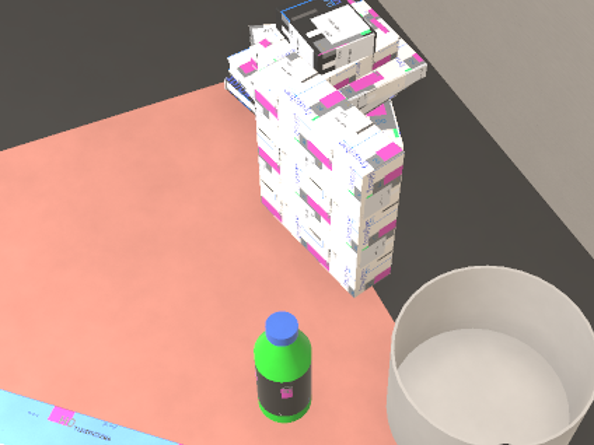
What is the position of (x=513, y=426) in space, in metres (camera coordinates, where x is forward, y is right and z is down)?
(0.995, 0.221, 0.208)

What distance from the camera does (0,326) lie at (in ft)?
3.547

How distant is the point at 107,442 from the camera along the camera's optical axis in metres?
0.682

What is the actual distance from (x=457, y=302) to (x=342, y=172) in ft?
0.622

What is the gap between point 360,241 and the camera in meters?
1.017

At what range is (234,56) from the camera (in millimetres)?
1245

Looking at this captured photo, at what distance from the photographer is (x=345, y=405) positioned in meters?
1.018

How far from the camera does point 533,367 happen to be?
103.7 cm

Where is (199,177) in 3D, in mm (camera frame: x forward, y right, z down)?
(1205, -114, -53)

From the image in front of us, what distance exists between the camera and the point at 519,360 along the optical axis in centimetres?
104.2

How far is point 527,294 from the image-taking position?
99.6cm

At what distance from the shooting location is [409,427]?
926 mm

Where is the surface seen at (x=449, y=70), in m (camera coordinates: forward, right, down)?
(1.424, 0.217, -0.217)
